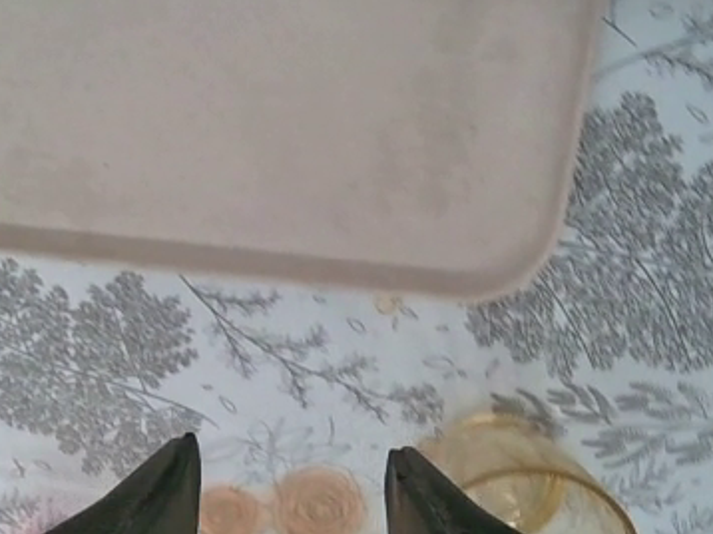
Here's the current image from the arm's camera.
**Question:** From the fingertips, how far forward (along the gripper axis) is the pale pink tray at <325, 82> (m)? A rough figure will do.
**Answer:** approx. 0.18 meters

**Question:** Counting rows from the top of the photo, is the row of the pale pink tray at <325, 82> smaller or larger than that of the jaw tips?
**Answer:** smaller

